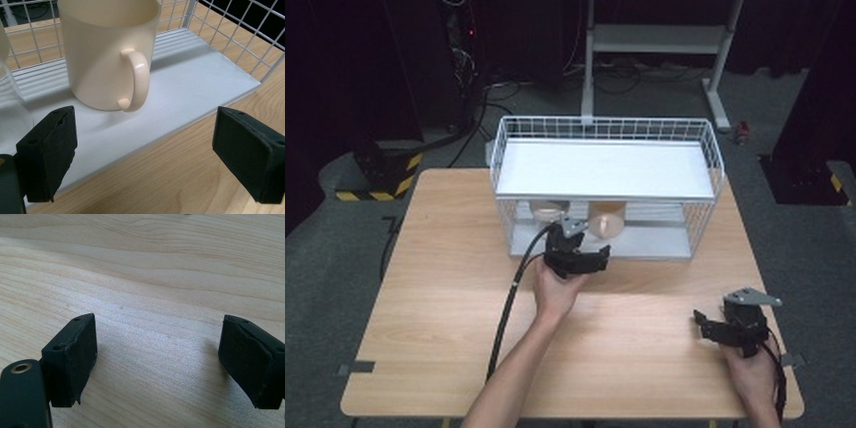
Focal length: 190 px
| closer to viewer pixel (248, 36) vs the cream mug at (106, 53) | the cream mug at (106, 53) |
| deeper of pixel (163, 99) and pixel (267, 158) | pixel (163, 99) |
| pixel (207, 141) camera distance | 21.4 centimetres |
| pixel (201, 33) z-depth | 36.1 centimetres |
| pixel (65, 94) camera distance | 20.0 centimetres |
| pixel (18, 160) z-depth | 6.2 centimetres |
